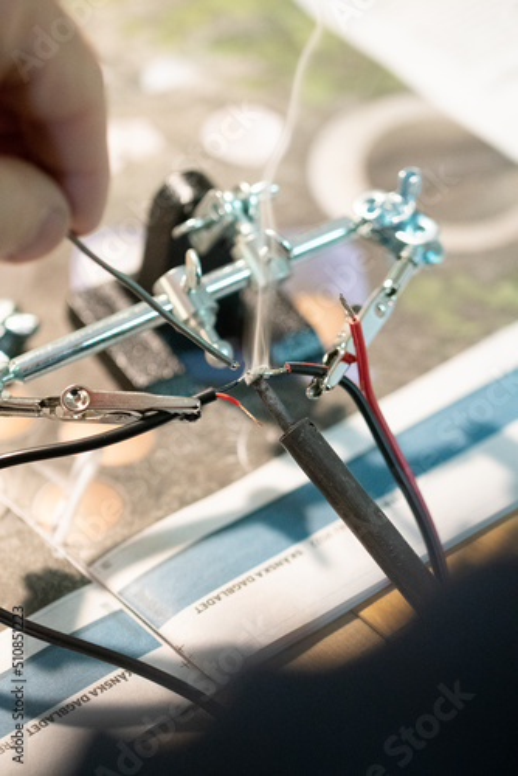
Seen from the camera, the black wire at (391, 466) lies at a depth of 33.6 centimetres.
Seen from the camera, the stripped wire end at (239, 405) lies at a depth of 30.4 centimetres.
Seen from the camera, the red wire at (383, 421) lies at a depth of 33.5 centimetres.
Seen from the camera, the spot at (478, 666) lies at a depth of 29.7 centimetres.
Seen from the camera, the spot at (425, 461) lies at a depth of 37.2 centimetres.
